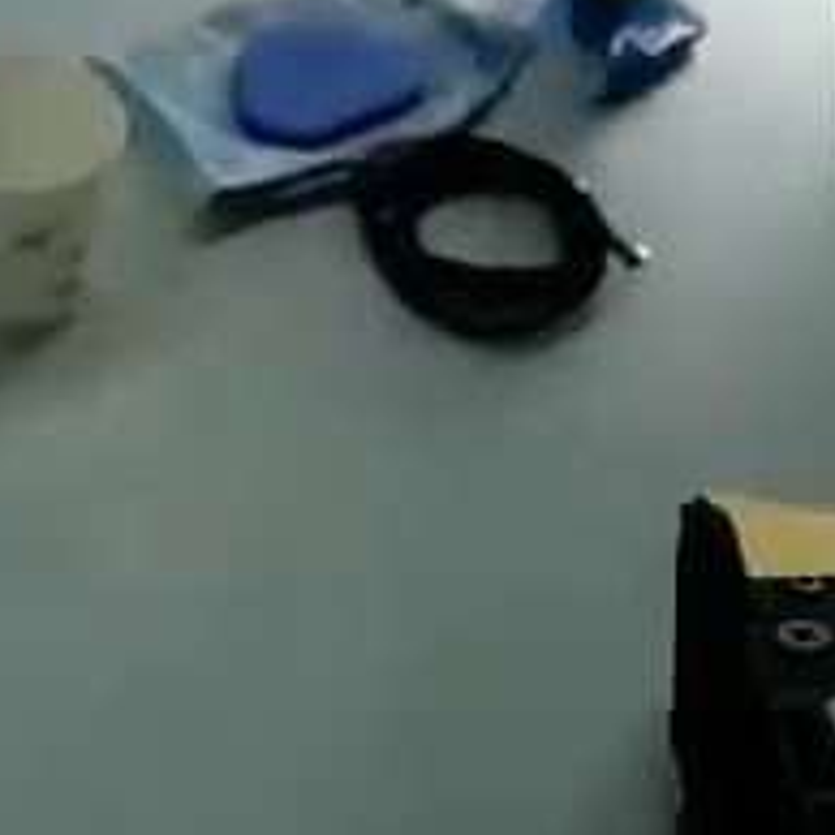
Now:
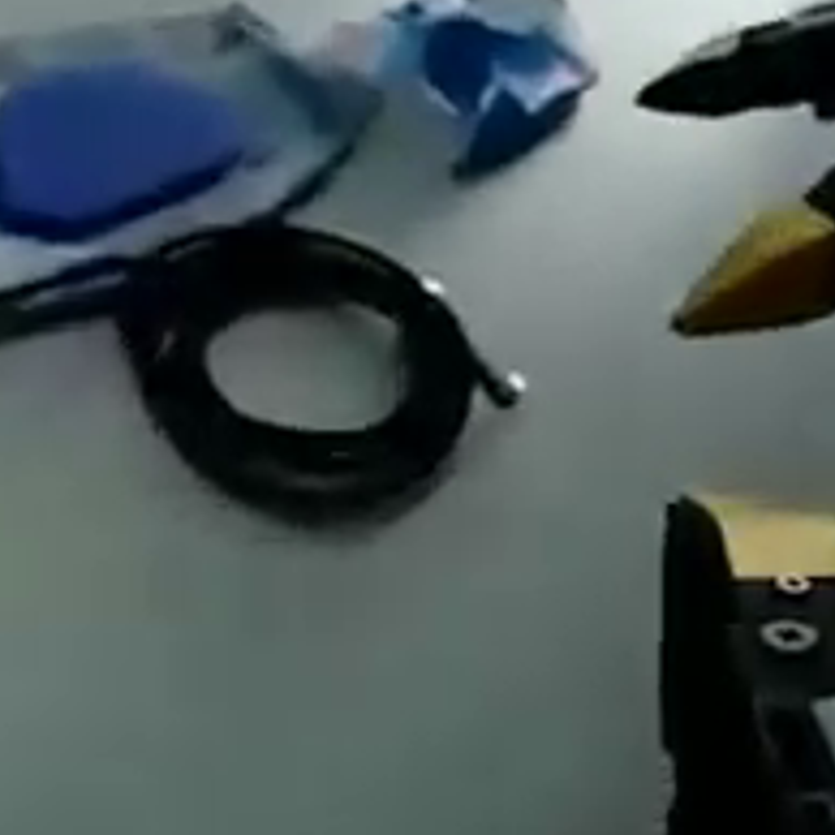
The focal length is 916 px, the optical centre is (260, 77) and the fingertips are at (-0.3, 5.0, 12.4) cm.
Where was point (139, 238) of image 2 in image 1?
[359, 147]
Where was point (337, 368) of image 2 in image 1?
[512, 234]
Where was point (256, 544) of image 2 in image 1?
[454, 365]
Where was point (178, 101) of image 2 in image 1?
[378, 46]
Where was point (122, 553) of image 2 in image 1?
[365, 364]
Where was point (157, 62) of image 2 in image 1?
[358, 17]
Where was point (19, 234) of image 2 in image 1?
[270, 144]
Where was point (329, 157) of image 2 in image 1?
[495, 88]
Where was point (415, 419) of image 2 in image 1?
[568, 272]
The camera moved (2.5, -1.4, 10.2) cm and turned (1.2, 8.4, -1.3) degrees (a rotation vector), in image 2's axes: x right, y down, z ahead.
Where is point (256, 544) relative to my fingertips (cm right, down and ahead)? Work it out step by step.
Match in image 1: (454, 365)
Lens distortion: too large to triangulate
Depth by eye ≈ 22.6 cm
Right of the camera ≈ -0.1 cm
Down from the camera ≈ 12.7 cm
Offset = (right, down, depth) - fingertips = (-0.1, 12.7, 22.6) - (-0.3, 5.0, 12.4) = (0.2, 7.7, 10.2) cm
Between the fingers? no
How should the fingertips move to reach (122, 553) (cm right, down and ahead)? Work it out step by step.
Match in image 1: (365, 364)
Lens distortion: too large to triangulate
Depth by eye ≈ 21.8 cm
Right of the camera ≈ -3.7 cm
Down from the camera ≈ 12.6 cm
Offset = (right, down, depth) - fingertips = (-3.7, 12.6, 21.8) - (-0.3, 5.0, 12.4) = (-3.4, 7.6, 9.4) cm
Between the fingers? no
